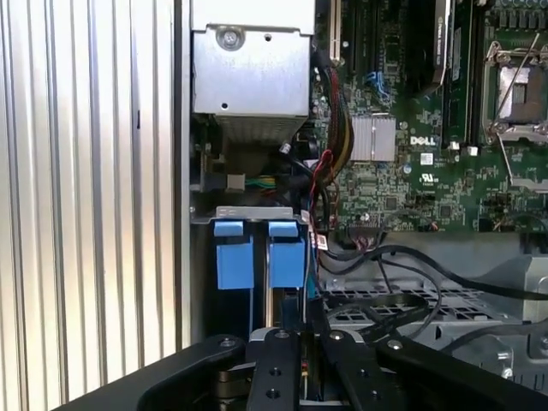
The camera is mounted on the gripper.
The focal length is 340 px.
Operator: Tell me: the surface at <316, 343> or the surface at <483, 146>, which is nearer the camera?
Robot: The surface at <316, 343>
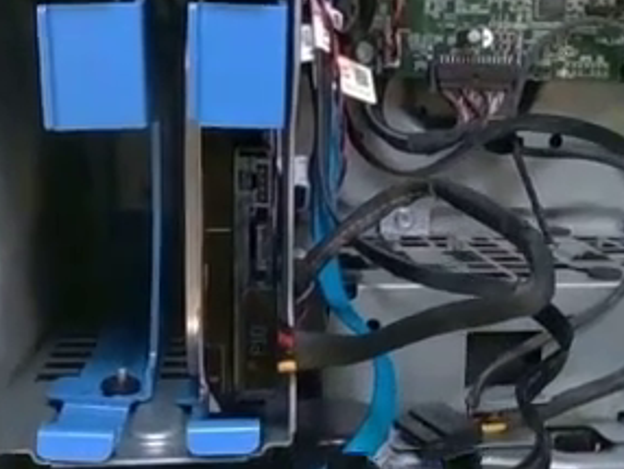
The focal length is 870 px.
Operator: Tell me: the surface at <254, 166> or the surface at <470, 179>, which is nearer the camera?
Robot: The surface at <254, 166>
